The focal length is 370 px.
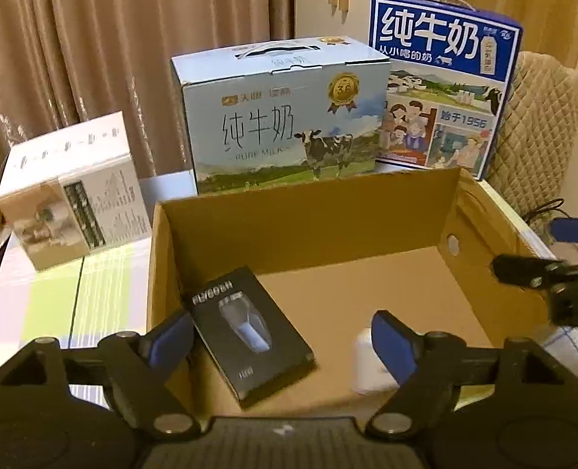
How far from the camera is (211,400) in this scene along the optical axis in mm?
325

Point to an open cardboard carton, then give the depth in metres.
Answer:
[308,219], 0.388 metres

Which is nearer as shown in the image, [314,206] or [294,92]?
[314,206]

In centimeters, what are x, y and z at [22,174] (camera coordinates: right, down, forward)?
(-32.4, -7.2, 36.7)

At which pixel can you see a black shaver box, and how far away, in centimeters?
(250,334), 33.1 centimeters

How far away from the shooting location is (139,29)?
3.533 ft

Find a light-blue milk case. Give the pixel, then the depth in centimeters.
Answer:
[283, 119], 44.4 centimeters

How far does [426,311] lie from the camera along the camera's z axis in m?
0.403

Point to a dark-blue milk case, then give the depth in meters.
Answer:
(443, 84), 0.489 meters

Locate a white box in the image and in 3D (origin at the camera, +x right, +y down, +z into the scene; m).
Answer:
(78,189), at (-0.246, -0.052, 0.386)

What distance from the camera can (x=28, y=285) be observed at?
1.342 ft

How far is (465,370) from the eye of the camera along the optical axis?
82 millimetres

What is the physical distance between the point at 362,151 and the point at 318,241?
0.189 meters

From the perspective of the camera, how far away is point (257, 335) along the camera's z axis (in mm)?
330

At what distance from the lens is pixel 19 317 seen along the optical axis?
37.2 cm

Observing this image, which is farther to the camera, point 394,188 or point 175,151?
point 175,151

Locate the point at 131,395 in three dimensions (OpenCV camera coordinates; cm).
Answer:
(-3.3, 3.4, 6.8)

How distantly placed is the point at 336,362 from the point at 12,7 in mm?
1422

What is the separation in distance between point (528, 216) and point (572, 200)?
0.515 feet

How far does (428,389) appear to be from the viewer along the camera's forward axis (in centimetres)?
7.1

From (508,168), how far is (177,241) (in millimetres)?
681

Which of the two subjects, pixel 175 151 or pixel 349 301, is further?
pixel 175 151
